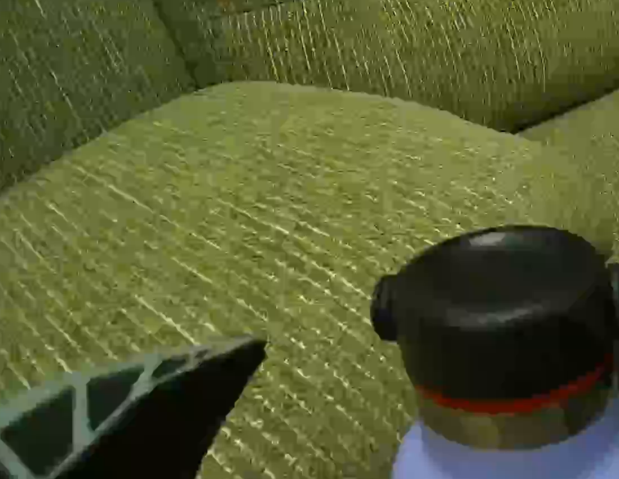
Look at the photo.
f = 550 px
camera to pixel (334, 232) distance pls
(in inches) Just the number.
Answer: 9.6
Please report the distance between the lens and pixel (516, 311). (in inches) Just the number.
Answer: 3.2
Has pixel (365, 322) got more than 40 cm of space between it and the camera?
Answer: No
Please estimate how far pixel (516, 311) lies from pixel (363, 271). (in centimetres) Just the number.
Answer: 14.5
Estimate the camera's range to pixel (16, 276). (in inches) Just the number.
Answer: 11.2
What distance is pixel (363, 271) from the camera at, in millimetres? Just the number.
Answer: 226
